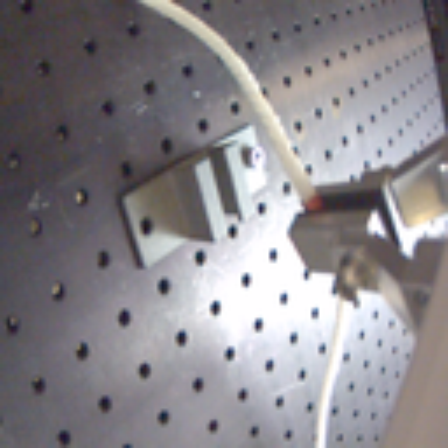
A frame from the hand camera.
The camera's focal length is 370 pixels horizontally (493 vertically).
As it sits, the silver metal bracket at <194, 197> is 3cm tall.
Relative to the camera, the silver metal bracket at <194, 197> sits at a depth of 17cm.
